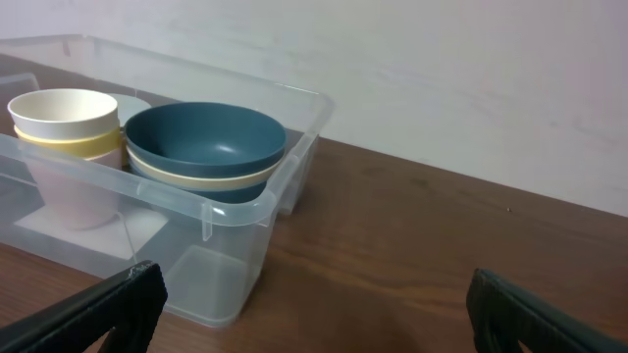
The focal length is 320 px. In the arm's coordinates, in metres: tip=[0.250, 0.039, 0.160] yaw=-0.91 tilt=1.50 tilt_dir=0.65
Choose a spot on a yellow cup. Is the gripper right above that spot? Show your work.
Yellow cup: at (94, 146)
Where the gripper would land: below the image
Gap right in the image ≈ -0.179 m
Gap up in the image ≈ 0.177 m
Image right, in the arm's axes = (cos(yaw), sin(yaw)) = (cos(-0.91), sin(-0.91)) = (0.614, -0.790)
Image up, in the arm's axes = (-sin(yaw), cos(yaw)) = (0.790, 0.614)
Move = gap right · image right + gap up · image up = -0.179 · (0.614, -0.790) + 0.177 · (0.790, 0.614) = (0.030, 0.250) m
New position = tip + move = (0.250, 0.039) + (0.030, 0.250) = (0.280, 0.289) m
Length of the move = √(0.030² + 0.250²) = 0.252 m
Lined up (within 0.02 m)? 0.252 ≥ 0.02, so no
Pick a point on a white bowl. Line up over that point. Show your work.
White bowl: at (57, 124)
Where the gripper would land: below the image
Gap right in the image ≈ -0.192 m
Gap up in the image ≈ 0.161 m
Image right, in the arm's axes = (cos(yaw), sin(yaw)) = (cos(-0.91), sin(-0.91)) = (0.614, -0.790)
Image up, in the arm's axes = (-sin(yaw), cos(yaw)) = (0.790, 0.614)
Move = gap right · image right + gap up · image up = -0.192 · (0.614, -0.790) + 0.161 · (0.790, 0.614) = (0.009, 0.251) m
New position = tip + move = (0.250, 0.039) + (0.009, 0.251) = (0.259, 0.290) m
Length of the move = √(0.009² + 0.251²) = 0.251 m
Lined up to begin with (within 0.02 m)? 0.251 ≥ 0.02, so no
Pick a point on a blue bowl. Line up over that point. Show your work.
Blue bowl: at (201, 140)
Where the gripper would land: below the image
Gap right in the image ≈ -0.134 m
Gap up in the image ≈ 0.315 m
Image right, in the arm's axes = (cos(yaw), sin(yaw)) = (cos(-0.91), sin(-0.91)) = (0.614, -0.790)
Image up, in the arm's axes = (-sin(yaw), cos(yaw)) = (0.790, 0.614)
Move = gap right · image right + gap up · image up = -0.134 · (0.614, -0.790) + 0.315 · (0.790, 0.614) = (0.167, 0.299) m
New position = tip + move = (0.250, 0.039) + (0.167, 0.299) = (0.417, 0.338) m
Length of the move = √(0.167² + 0.299²) = 0.342 m
Lined up to begin with (within 0.02 m)? 0.342 ≥ 0.02, so no
